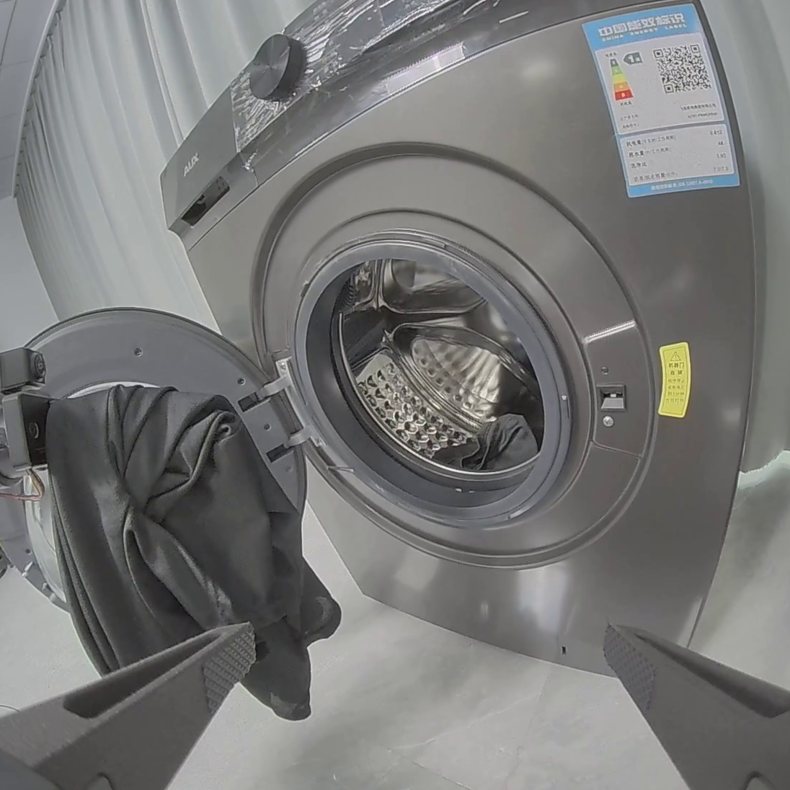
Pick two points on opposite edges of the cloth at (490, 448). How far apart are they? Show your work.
Real span ≈ 12.4 cm
Edges: (454, 467), (530, 429)
Span in pixels = √((530 - 454)² + (467 - 429)²) = 85 px
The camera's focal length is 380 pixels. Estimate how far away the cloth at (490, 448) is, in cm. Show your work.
Distance = focal length · real span / span in pixels = 380 · 12.4 / 85 = 55.4 cm
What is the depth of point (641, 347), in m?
0.233
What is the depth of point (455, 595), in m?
0.544
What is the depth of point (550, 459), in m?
0.326
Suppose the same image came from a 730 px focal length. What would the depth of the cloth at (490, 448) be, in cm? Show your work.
Distance = focal length · real span / span in pixels = 730 · 12.4 / 85 = 106.5 cm
